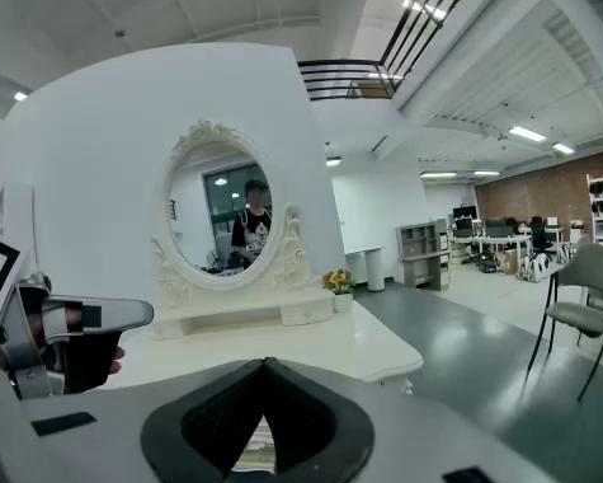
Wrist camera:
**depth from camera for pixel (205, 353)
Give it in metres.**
~0.443 m

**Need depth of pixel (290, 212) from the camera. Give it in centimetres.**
~70.5 cm

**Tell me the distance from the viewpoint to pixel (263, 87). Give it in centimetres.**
~73.5 cm

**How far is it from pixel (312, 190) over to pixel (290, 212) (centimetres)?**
~14.0 cm

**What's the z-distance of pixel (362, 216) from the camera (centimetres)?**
~357.5 cm

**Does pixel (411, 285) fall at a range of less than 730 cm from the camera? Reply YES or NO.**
YES

